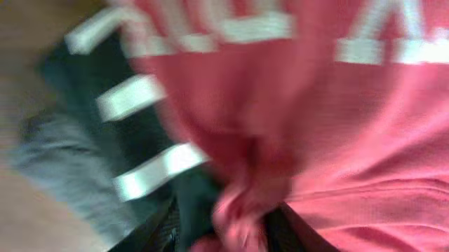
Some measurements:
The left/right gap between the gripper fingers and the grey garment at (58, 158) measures 10 centimeters left.
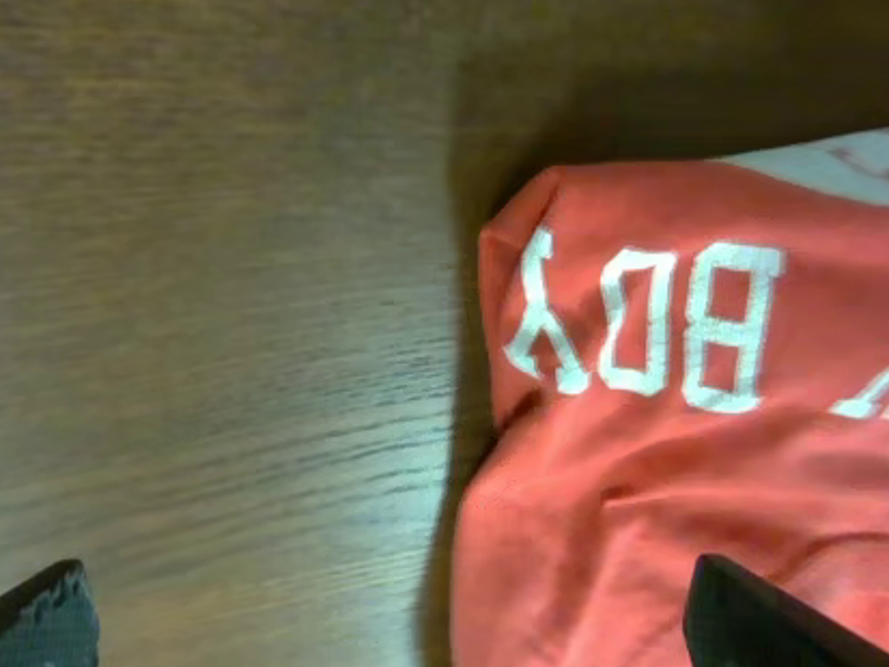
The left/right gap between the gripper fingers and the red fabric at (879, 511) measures 14 centimeters right.
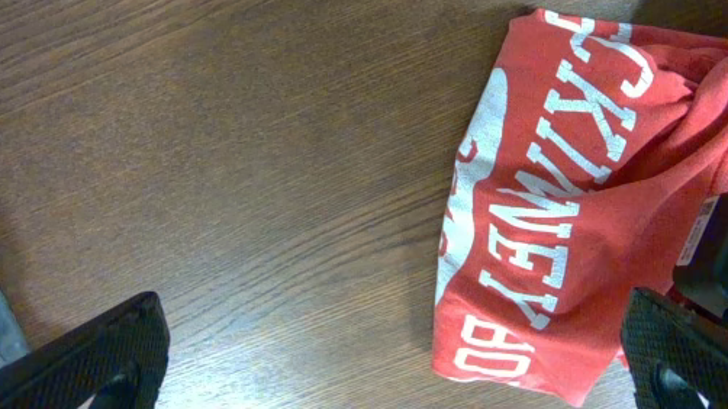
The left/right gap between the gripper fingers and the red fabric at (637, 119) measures 12 centimeters right.
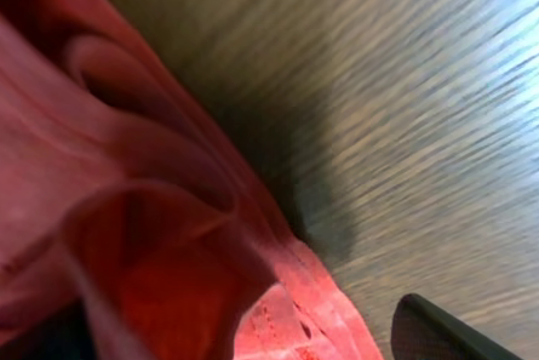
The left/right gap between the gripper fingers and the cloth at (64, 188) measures 4 centimeters left.
